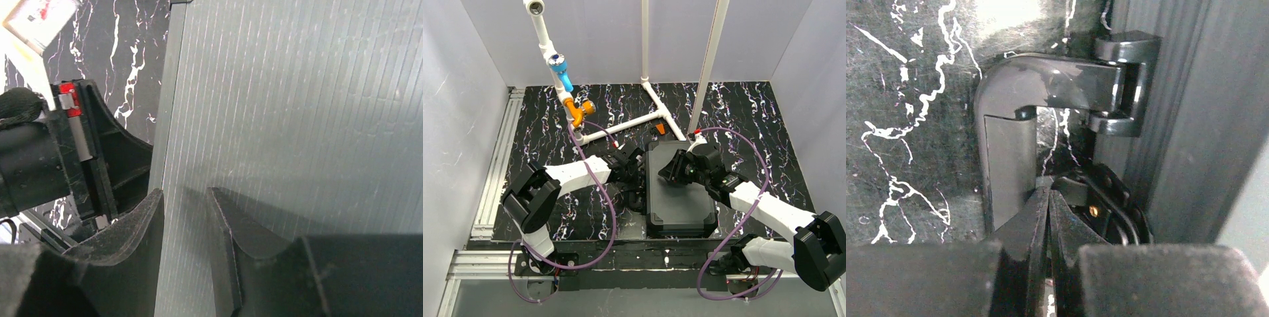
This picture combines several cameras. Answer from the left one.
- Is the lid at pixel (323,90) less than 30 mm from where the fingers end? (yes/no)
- no
